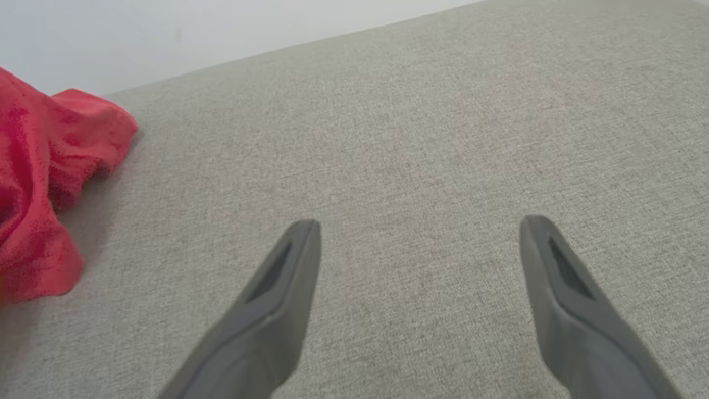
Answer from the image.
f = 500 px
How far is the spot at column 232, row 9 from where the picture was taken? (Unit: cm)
64.3 centimetres
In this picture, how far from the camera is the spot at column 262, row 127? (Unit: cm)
32.8 centimetres
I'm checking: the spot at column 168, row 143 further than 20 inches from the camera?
No
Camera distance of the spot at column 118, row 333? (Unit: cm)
22.2 centimetres
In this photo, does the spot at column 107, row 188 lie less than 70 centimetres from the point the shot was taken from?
Yes
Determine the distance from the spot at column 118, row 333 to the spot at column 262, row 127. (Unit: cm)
15.2 centimetres
